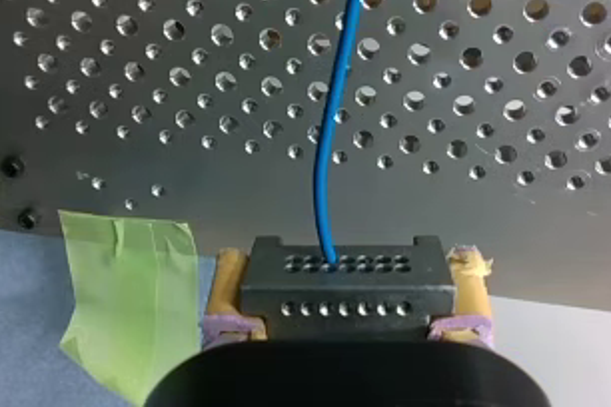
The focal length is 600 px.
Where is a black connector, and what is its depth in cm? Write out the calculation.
Pixel: (346, 292)
Edges: (240, 287), (452, 287)
Size in pixels = 452 - 240 = 212 px
Actual size ≈ 4.2 cm
Depth = focal length · actual size / size in pixels = 600 · 4.2 / 212 = 11.9 cm
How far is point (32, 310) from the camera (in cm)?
36.2
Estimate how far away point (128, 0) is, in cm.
24.2
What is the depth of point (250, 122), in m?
0.26
